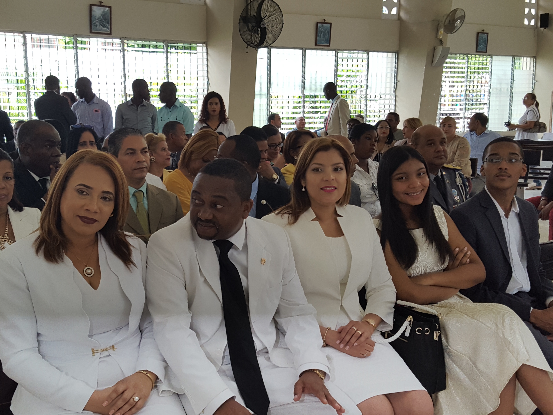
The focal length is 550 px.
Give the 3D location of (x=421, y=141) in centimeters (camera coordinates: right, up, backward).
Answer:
(104, 47, -401)

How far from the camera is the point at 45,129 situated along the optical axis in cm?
319

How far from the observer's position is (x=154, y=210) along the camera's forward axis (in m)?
2.84

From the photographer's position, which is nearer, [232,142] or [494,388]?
[494,388]

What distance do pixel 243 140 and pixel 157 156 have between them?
1.36 meters

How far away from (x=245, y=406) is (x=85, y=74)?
890cm

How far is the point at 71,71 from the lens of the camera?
9.42 m

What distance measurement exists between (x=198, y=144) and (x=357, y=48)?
1023 centimetres

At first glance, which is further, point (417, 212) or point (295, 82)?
point (295, 82)

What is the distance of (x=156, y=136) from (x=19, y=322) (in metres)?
2.82

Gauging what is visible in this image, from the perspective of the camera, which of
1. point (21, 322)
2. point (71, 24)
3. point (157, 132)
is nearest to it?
point (21, 322)

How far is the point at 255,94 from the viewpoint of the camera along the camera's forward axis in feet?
35.4

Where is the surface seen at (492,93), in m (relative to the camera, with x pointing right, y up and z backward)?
(6.01, 3.17, -15.60)

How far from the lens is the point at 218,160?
207cm

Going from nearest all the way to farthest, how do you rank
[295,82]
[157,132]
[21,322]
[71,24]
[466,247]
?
[21,322]
[466,247]
[157,132]
[71,24]
[295,82]

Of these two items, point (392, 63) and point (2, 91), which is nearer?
point (2, 91)

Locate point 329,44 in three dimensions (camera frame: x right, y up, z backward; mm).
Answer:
(1171, 3628, -12277)

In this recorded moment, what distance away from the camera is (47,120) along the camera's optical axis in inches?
191

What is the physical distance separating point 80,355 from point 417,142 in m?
2.95

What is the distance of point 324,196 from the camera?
250 centimetres

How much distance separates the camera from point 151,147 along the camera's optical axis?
428 cm

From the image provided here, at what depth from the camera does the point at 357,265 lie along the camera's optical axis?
95.3 inches

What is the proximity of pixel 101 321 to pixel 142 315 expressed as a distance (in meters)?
0.20
